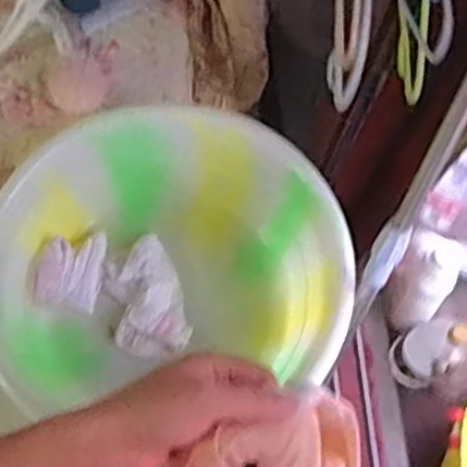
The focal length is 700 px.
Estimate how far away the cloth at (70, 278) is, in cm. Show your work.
Opposite edges: (90, 234), (89, 314)
Physical size ≈ 11.5 cm
Size in the image = √((90 − 89)² + (314 − 234)²) = 80 px
Distance = focal length × physical size ÷ size in the image = 700 × 11.5 ÷ 80 = 100.6 cm
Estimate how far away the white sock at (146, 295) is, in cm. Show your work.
Opposite edges: (141, 236), (171, 358)
Physical size ≈ 18.0 cm
Size in the image = √((171 − 141)² + (358 − 236)²) = 126 px
Distance = focal length × physical size ÷ size in the image = 700 × 18.0 ÷ 126 = 100.0 cm
